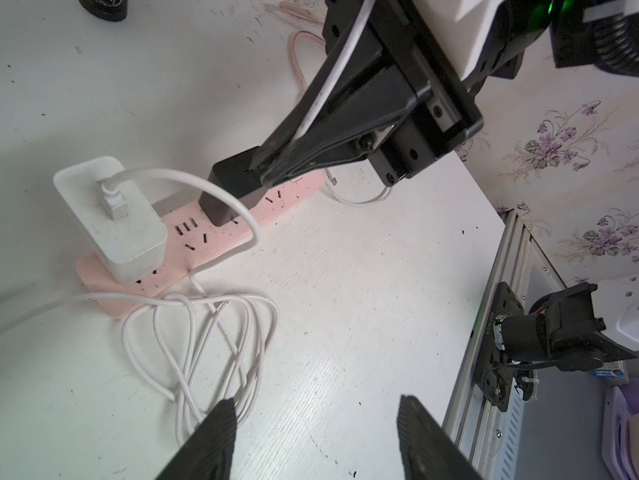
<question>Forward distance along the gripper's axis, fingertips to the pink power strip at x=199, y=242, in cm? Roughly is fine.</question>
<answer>14 cm</answer>
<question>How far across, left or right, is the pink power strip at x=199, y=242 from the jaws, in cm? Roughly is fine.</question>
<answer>Left: 10 cm</answer>
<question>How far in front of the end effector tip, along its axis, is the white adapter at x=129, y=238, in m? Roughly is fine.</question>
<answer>0.08 m</answer>
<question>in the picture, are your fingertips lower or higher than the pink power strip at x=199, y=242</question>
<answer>Lower</answer>
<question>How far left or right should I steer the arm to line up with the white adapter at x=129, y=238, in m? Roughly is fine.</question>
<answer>Left: 0.10 m</answer>
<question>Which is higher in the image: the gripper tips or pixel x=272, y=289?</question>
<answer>Pixel x=272, y=289</answer>
